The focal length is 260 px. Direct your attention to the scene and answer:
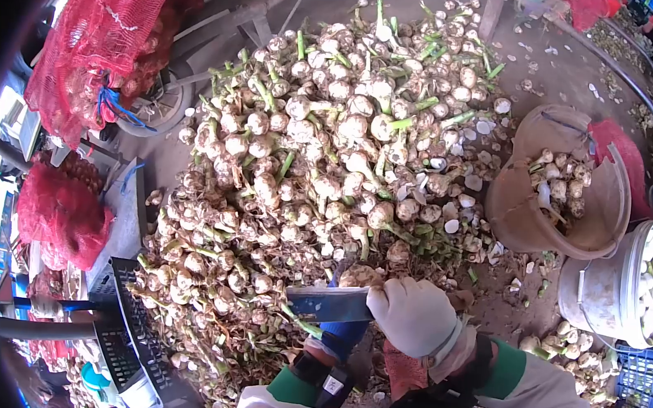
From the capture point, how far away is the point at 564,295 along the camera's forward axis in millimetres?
396

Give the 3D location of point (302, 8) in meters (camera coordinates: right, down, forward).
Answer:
(-0.173, -0.997, 1.019)

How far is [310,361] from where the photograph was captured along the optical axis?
294 millimetres

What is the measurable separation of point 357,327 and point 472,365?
6.43 inches

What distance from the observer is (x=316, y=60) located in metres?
0.593

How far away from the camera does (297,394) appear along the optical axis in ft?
0.862

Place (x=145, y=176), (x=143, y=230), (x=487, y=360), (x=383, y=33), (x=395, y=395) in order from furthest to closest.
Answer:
(x=145, y=176) > (x=143, y=230) > (x=383, y=33) > (x=395, y=395) > (x=487, y=360)

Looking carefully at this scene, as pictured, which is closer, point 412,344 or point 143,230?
point 412,344

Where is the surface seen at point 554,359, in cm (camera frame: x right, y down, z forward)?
(58.6, 41.4, 36.8)

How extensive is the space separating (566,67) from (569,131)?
809 millimetres

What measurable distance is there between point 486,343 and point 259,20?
0.862 metres

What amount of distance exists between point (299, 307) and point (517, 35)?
4.283ft

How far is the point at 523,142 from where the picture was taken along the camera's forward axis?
296mm

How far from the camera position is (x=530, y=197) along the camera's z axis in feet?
0.904

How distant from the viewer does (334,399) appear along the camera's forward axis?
252mm

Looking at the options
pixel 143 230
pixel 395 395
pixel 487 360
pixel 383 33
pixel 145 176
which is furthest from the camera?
pixel 145 176

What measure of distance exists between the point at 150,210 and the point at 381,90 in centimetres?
84.2

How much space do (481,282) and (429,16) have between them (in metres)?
0.920

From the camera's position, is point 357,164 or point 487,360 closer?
point 487,360

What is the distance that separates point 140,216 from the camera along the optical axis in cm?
70.0

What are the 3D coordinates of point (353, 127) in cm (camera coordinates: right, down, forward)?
(5.4, -16.2, 52.0)

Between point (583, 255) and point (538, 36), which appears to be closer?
point (583, 255)

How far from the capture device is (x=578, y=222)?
13.86 inches
